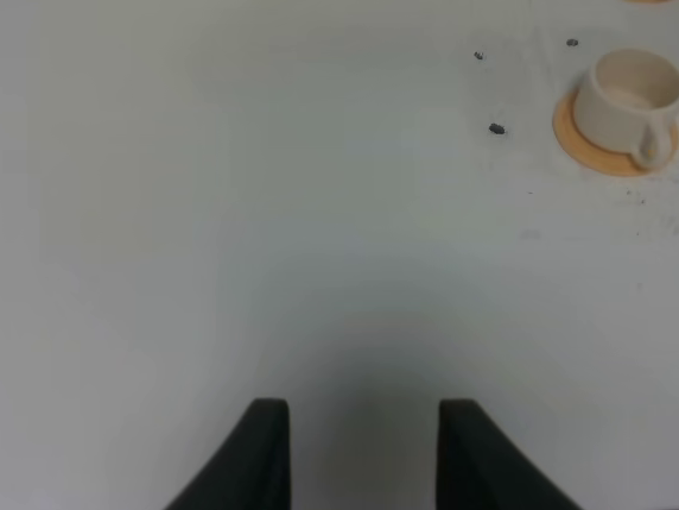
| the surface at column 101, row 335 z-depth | 27.5 cm |
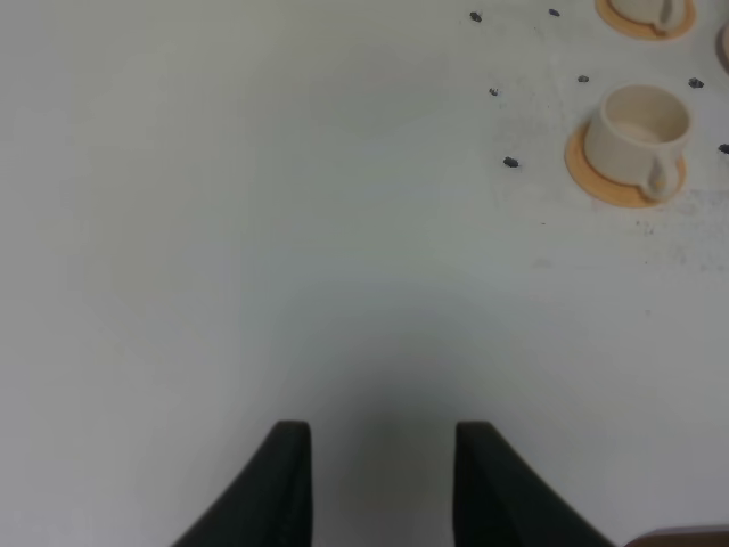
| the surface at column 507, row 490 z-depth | 9.4 cm |
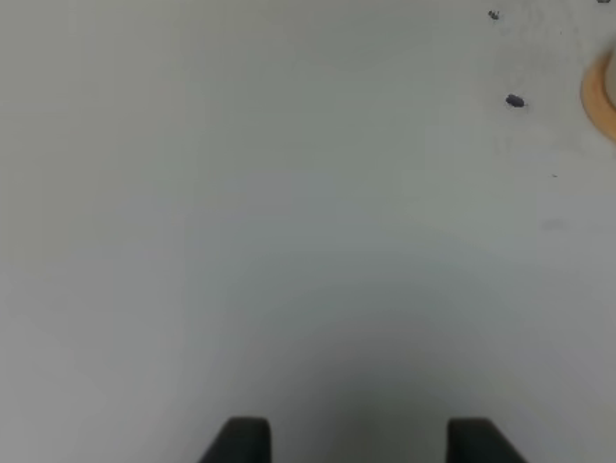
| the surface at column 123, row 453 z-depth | 25.4 cm |
